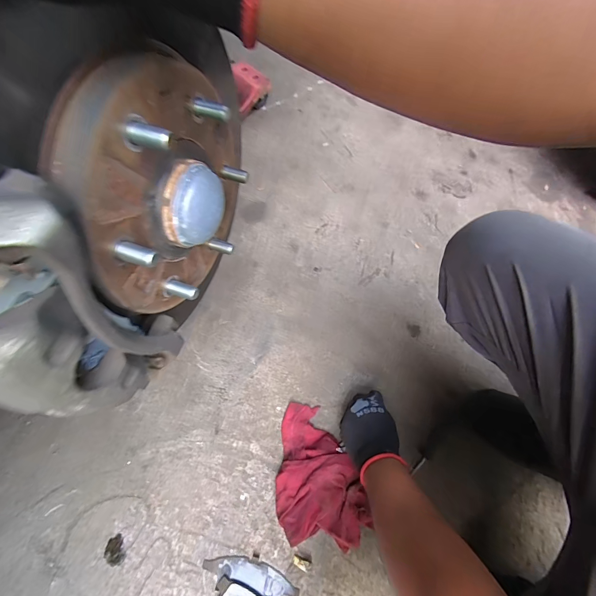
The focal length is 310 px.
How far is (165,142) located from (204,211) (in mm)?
62

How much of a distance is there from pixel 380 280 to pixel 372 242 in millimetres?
106

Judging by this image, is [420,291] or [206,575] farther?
[420,291]

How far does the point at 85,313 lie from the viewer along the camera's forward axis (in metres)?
0.17

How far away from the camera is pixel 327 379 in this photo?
60.0 centimetres

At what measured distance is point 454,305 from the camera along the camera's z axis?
40.8 centimetres

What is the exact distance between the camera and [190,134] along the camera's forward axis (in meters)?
0.23

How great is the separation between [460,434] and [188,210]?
1.941 feet

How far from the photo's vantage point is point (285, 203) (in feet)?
2.58

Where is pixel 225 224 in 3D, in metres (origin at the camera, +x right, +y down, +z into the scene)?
(-0.078, -0.079, 0.333)

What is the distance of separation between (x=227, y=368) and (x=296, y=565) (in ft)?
1.07

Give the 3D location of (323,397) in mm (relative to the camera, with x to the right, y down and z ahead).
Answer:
(48, 187, 582)

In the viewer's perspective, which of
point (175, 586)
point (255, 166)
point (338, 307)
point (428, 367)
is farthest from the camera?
point (255, 166)

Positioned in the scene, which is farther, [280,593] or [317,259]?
[317,259]

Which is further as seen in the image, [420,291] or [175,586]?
[420,291]

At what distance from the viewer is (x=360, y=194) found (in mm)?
805

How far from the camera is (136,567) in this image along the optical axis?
0.46 meters

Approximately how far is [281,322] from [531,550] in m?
0.56

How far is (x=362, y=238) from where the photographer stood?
29.54 inches

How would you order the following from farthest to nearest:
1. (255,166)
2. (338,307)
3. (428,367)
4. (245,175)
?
(255,166) → (338,307) → (428,367) → (245,175)

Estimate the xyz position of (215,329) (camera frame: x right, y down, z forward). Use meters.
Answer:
(-0.170, 0.065, 0.633)

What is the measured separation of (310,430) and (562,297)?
16.25 inches

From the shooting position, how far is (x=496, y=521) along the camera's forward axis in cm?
50.2
